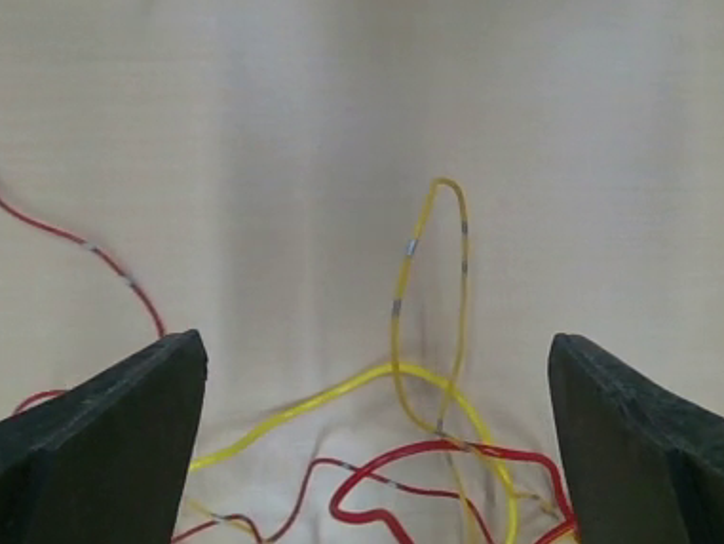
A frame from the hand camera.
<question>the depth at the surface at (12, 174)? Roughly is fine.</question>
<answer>22 cm</answer>
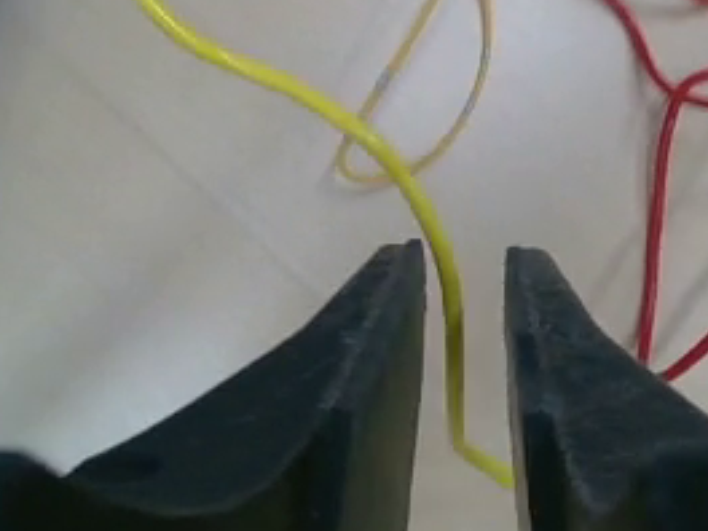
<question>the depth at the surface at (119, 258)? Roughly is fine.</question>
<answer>24 cm</answer>
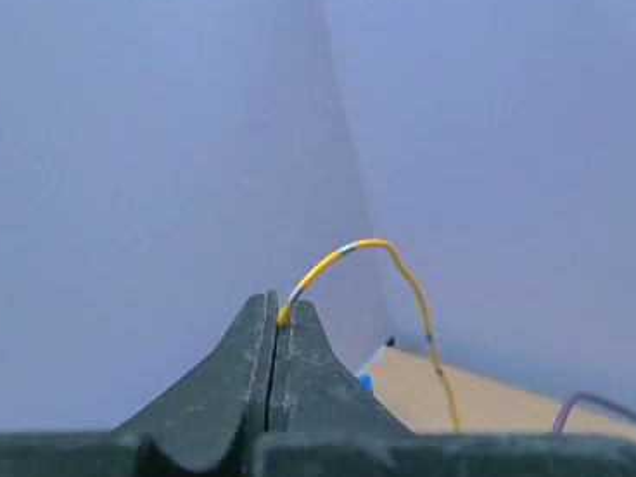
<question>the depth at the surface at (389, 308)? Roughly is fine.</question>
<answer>119 cm</answer>
